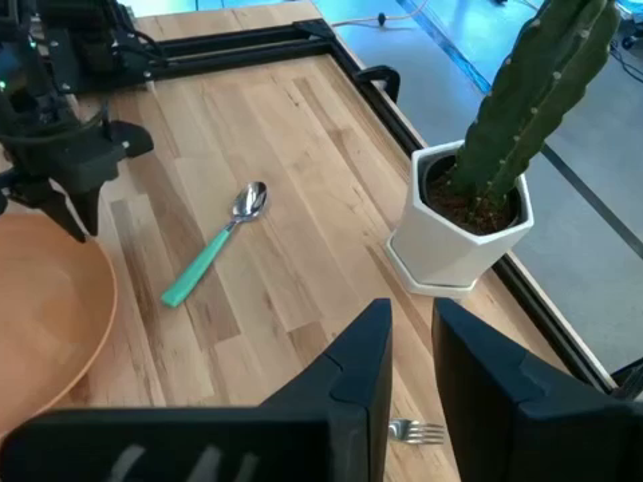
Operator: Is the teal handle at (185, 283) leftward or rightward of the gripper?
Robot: left
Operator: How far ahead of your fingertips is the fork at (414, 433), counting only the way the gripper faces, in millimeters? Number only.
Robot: 252
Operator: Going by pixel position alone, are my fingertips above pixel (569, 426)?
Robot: yes
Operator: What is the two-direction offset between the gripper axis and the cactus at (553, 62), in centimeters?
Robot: right by 11.4 and up by 6.8
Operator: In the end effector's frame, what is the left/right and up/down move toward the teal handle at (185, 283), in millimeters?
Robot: left by 223 and down by 157
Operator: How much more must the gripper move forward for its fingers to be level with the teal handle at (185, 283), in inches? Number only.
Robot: 13.5
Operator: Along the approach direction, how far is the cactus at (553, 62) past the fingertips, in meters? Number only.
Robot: 0.231
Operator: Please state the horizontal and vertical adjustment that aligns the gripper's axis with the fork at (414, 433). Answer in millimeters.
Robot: right by 31 and down by 283
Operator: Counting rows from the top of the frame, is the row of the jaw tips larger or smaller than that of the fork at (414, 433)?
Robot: smaller
